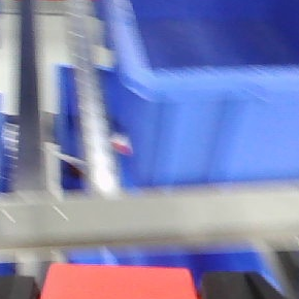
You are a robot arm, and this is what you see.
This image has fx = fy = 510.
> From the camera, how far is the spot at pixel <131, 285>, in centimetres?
The camera is 10.7 cm from the spot at pixel <131, 285>.
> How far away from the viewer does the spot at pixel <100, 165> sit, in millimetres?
Estimated at 564 mm.
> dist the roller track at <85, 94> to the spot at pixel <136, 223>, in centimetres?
I'd say 19.6 cm.
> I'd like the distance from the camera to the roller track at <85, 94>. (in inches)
About 26.5 in from the camera.
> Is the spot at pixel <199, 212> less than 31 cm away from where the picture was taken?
no
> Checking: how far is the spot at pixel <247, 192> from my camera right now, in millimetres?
It's about 574 mm away.
